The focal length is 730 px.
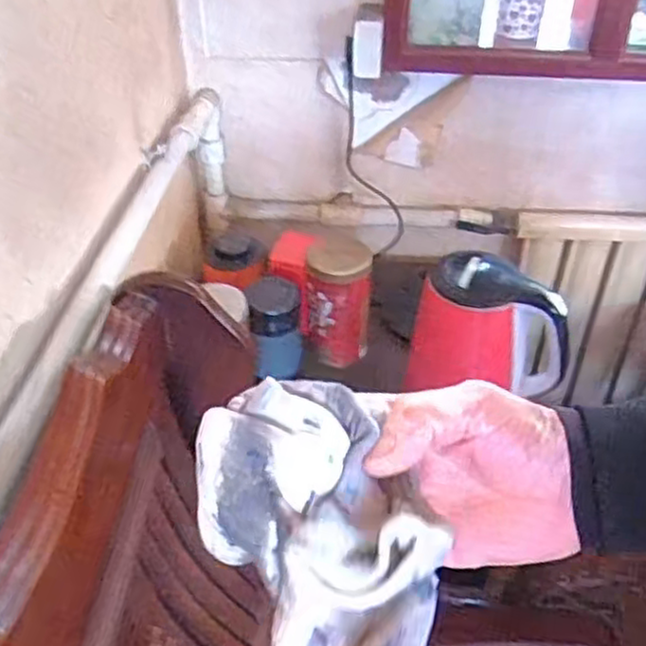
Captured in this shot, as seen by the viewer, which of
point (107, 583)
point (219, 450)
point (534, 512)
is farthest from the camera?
point (107, 583)

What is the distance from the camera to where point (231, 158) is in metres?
1.32

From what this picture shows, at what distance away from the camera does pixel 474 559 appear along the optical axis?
37.6 centimetres

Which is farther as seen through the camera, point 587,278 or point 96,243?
point 587,278

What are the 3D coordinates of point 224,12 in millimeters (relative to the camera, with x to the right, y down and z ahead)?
(-157, -495, 1150)

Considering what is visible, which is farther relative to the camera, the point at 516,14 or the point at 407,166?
the point at 407,166

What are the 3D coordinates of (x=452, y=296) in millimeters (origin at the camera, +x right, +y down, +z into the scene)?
(165, -35, 923)

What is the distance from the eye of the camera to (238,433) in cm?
32.1

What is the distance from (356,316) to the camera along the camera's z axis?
3.700 ft

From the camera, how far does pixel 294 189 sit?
4.489ft

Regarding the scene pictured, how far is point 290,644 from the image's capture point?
0.989 feet

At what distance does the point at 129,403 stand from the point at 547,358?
56.3 centimetres

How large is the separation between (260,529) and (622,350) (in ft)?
4.50

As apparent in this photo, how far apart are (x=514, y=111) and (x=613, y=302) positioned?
47.1 centimetres

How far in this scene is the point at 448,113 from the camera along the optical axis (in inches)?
48.52

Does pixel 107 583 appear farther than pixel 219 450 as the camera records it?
Yes

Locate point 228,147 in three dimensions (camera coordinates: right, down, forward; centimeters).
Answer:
(-16.8, -31.6, 130.3)

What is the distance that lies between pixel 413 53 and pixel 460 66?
0.256 ft

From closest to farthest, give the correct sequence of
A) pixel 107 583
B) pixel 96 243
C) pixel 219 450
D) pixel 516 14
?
pixel 219 450
pixel 107 583
pixel 96 243
pixel 516 14

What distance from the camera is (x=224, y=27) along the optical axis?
45.96 inches

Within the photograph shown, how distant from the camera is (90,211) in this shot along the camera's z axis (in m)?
0.84

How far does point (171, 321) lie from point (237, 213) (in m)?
0.63

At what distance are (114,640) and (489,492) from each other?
408mm
